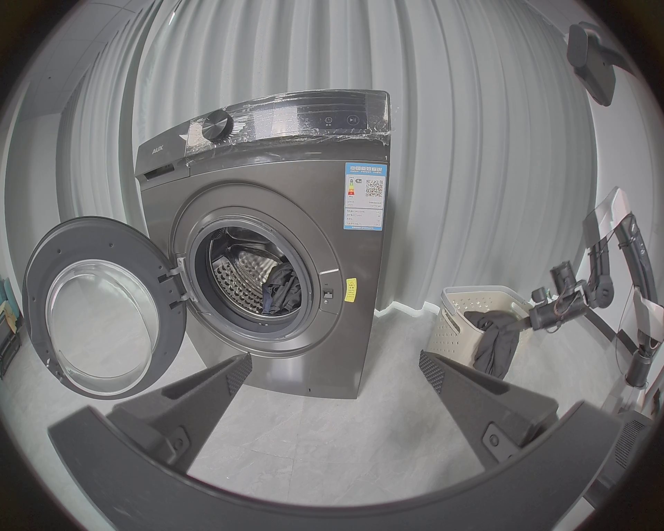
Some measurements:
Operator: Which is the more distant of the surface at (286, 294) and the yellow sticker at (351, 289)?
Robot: Of the surface at (286, 294) and the yellow sticker at (351, 289), the more distant from the viewpoint is the surface at (286, 294).
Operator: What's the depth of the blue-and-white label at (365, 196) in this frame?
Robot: Measured from the camera, the blue-and-white label at (365, 196) is 27.7 cm away.
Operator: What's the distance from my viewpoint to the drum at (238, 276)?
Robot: Measured from the camera, the drum at (238, 276) is 69.5 cm away.
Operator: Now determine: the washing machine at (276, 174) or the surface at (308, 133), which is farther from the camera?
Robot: Between the washing machine at (276, 174) and the surface at (308, 133), the one lying at greater depth is the washing machine at (276, 174).
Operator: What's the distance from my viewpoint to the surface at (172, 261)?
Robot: Along the camera's viewing axis, the surface at (172, 261) is 37.4 cm out.
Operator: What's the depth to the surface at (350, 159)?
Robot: The distance from the camera to the surface at (350, 159) is 25.4 cm.
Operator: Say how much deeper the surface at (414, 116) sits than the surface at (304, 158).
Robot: The surface at (414, 116) is more remote from the camera than the surface at (304, 158) by 38.6 cm.
